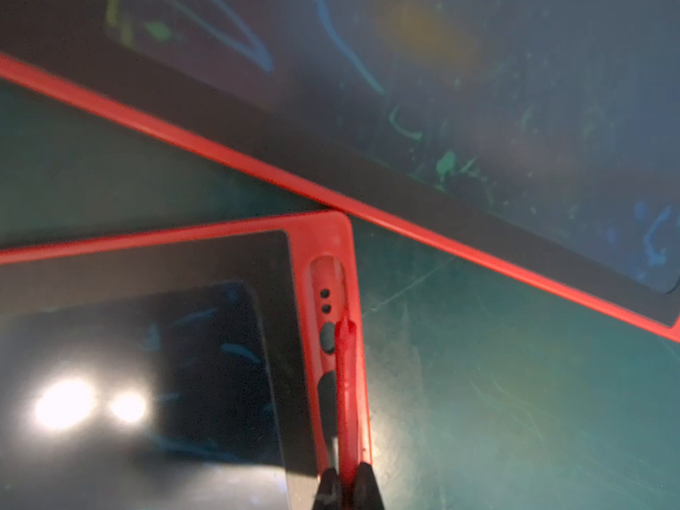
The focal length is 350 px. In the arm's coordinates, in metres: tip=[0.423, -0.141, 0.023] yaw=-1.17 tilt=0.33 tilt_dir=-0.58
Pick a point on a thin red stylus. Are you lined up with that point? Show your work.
Thin red stylus: pixel (345, 368)
Going straight down, the gripper lands at: (339, 457)
Offset right in the image ≈ -0.002 m
Offset up in the image ≈ 0.034 m
Image right, in the arm's axes = (cos(yaw), sin(yaw)) = (cos(-1.17), sin(-1.17)) = (0.390, -0.921)
Image up, in the arm's axes = (-sin(yaw), cos(yaw)) = (0.921, 0.390)
Move = offset right × image right + offset up × image up = -0.002 × (0.390, -0.921) + 0.034 × (0.921, 0.390) = (0.031, 0.015) m
Goal = tip + move = (0.423, -0.141) + (0.031, 0.015) = (0.454, -0.126) m
Distance to move = √(0.031² + 0.015²) = 0.034 m
Lined up (within 0.02 m)? 0.034 ≥ 0.02, so no
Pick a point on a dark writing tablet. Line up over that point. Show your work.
Dark writing tablet: pixel (69, 255)
Going straight down, the gripper lands at: (339, 457)
Offset right in the image ≈ -0.055 m
Offset up in the image ≈ 0.060 m
Image right, in the arm's axes = (cos(yaw), sin(yaw)) = (cos(-1.17), sin(-1.17)) = (0.390, -0.921)
Image up, in the arm's axes = (-sin(yaw), cos(yaw)) = (0.921, 0.390)
Move = offset right × image right + offset up × image up = -0.055 × (0.390, -0.921) + 0.060 × (0.921, 0.390) = (0.034, 0.074) m
Goal = tip + move = (0.423, -0.141) + (0.034, 0.074) = (0.457, -0.067) m
Distance to move = √(0.034² + 0.074²) = 0.081 m
Lined up before moving (within 0.02 m)? 0.081 ≥ 0.02, so no
